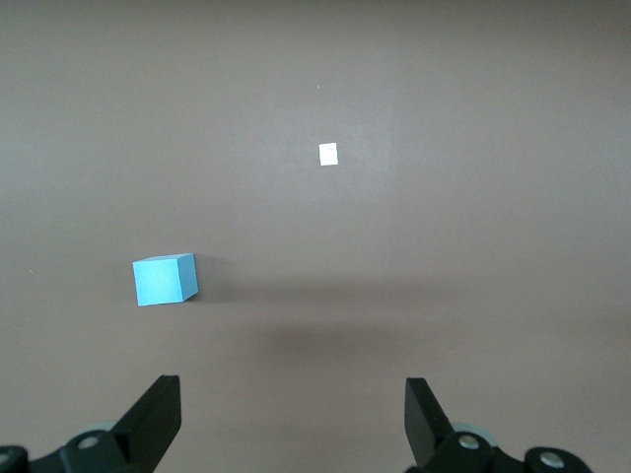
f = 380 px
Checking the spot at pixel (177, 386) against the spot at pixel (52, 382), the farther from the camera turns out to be the spot at pixel (52, 382).
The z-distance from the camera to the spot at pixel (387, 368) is 565 mm.
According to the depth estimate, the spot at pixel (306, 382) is 574 mm from the camera.
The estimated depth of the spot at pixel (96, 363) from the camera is 586 mm.
